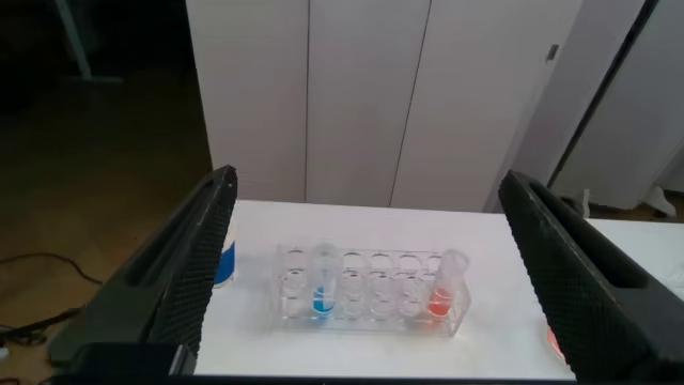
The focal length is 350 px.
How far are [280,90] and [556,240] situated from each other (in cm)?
122.2

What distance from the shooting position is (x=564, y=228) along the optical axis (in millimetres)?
92

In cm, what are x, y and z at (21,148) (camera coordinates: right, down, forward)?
(-187.3, -25.7, 204.1)

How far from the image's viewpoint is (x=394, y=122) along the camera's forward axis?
1308mm

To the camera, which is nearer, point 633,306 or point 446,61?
point 633,306

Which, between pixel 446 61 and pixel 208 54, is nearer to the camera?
pixel 208 54

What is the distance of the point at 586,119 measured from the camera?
5.080 ft

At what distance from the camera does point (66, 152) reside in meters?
2.036

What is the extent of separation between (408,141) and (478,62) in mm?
375

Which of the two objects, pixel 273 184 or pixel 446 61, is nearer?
pixel 446 61

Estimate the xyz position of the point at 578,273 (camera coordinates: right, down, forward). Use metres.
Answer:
(0.056, 0.019, 0.079)

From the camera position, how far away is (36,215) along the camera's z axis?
5.328 ft

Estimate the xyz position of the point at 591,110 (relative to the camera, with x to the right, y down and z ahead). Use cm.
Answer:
(114.2, -35.9, 152.5)

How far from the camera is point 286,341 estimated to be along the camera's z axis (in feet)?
1.402

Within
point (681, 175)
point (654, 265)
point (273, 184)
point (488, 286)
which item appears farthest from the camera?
point (681, 175)

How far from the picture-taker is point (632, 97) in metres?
1.447

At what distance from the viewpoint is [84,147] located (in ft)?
6.839

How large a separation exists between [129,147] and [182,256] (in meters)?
2.391

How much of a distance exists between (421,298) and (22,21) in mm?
3303

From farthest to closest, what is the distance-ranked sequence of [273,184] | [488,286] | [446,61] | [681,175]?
1. [681,175]
2. [273,184]
3. [446,61]
4. [488,286]

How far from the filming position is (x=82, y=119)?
2328 millimetres

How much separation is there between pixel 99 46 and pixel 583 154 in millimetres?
3585

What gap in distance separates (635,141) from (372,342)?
1779 mm
